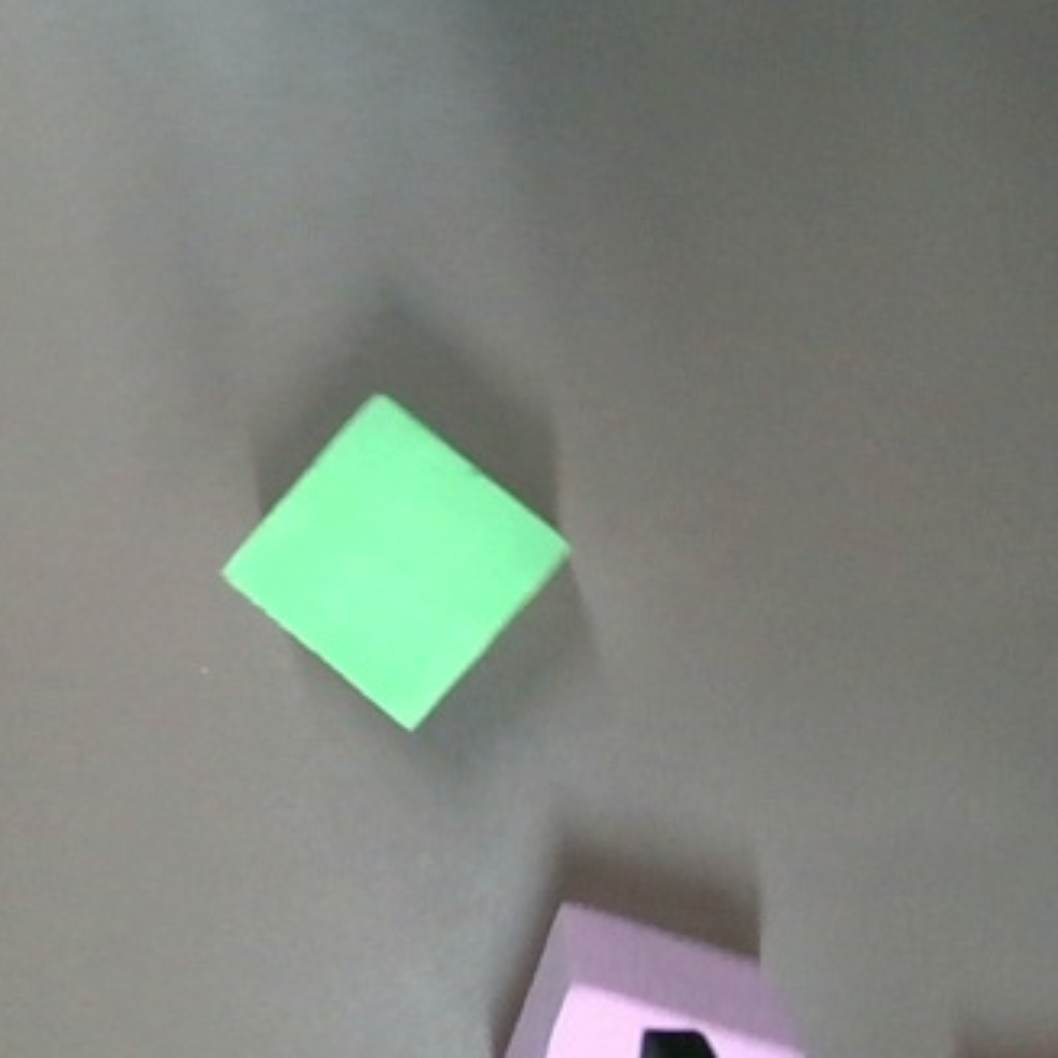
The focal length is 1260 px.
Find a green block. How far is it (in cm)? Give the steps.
Pixel: (396, 558)
Endpoints: (300, 480), (492, 640)
Size in the image = √((492 - 300)² + (640 - 480)²) = 250 px
True size ≈ 6.0 cm
Depth = focal length × true size / size in the image = 1260 × 6.0 / 250 = 30.2 cm
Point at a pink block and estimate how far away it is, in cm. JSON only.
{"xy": [619, 978], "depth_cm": 32.4}
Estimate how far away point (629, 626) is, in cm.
35.8
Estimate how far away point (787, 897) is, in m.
0.362
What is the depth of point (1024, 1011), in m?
0.357
